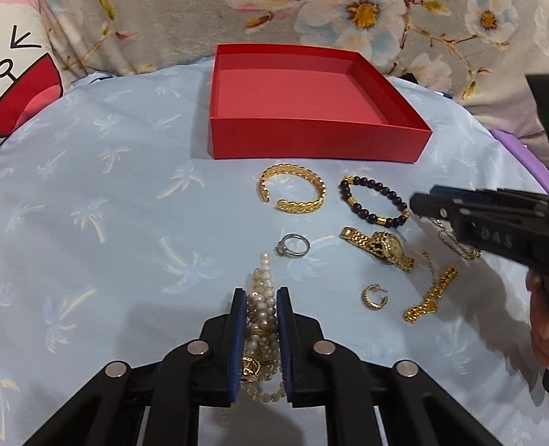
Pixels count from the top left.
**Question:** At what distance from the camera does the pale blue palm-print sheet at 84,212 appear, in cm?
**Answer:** about 18.9 cm

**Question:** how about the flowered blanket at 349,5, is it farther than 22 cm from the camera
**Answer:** yes

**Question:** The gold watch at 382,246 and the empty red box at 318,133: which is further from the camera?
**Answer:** the empty red box

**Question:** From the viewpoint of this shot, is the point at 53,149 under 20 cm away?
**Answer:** no

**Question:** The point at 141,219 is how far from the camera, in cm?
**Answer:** about 19.3 cm

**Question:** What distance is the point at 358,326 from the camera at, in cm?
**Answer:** about 15.4 cm

